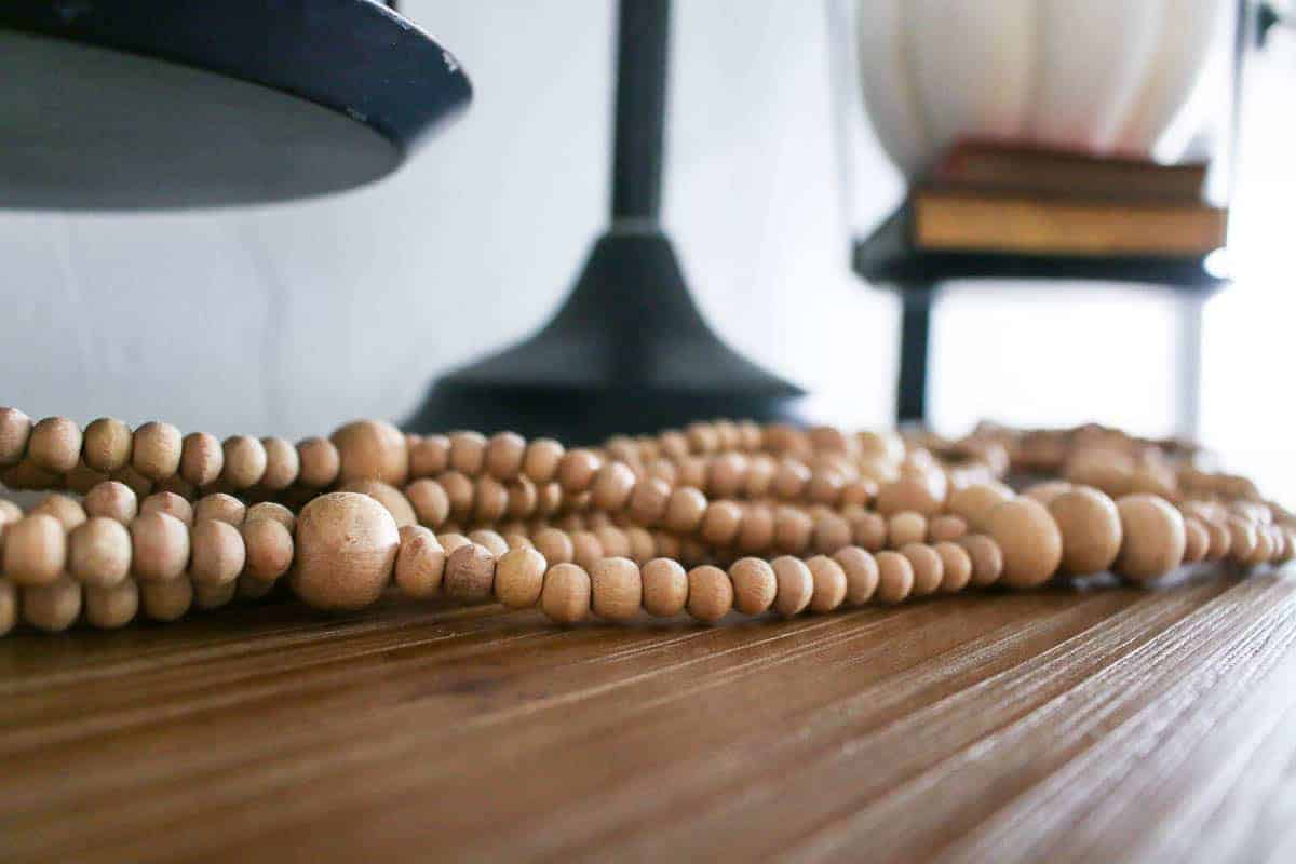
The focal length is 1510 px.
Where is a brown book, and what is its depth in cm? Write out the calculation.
Location: (1061, 226)
Opposite edges: (913, 218), (1224, 231)
Span in pixels = sqrt((1224 - 913)^2 + (231 - 218)^2) = 311 px
Real span: about 17.0 cm
Distance = focal length * real span / span in pixels = 1510 * 17.0 / 311 = 82.5 cm
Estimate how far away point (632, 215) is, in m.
0.907
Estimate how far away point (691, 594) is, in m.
0.562
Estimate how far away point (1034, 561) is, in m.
0.633
